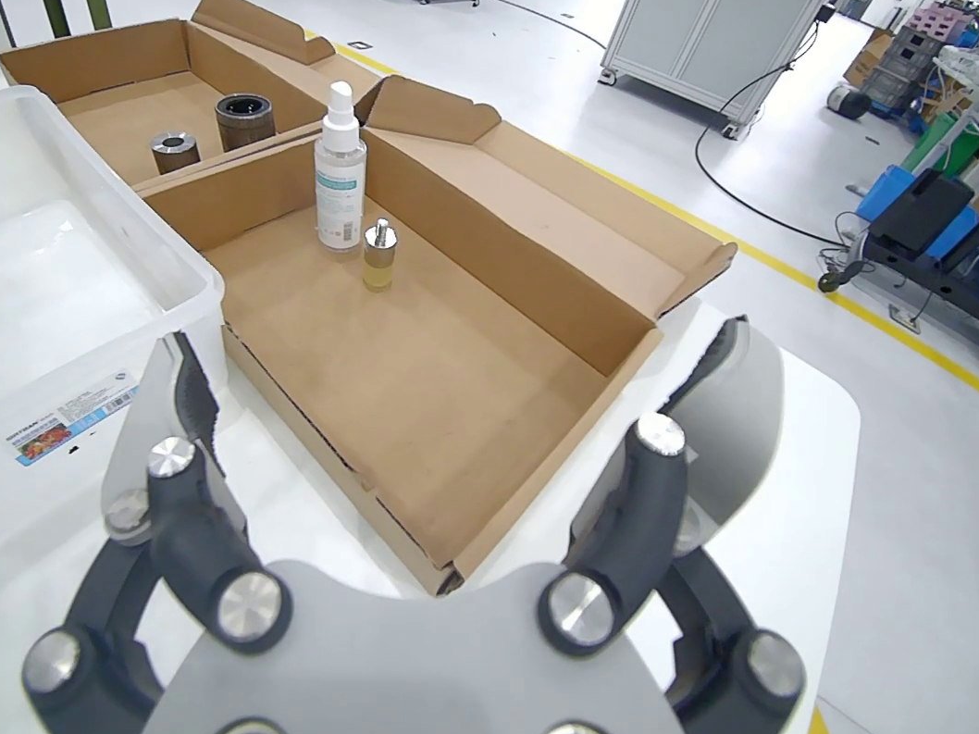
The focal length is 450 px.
gripper aperture needed for the white bottle seen at (341, 154)? Use a full sentence.
To grasp the white bottle seen at (341, 154), the gripper must open about 3.9 centimeters.
What is the longest dimension of the white bottle seen at (341, 154)? Use a full sentence.
The longest visible dimension of the white bottle seen at (341, 154) is 14.0 centimeters.
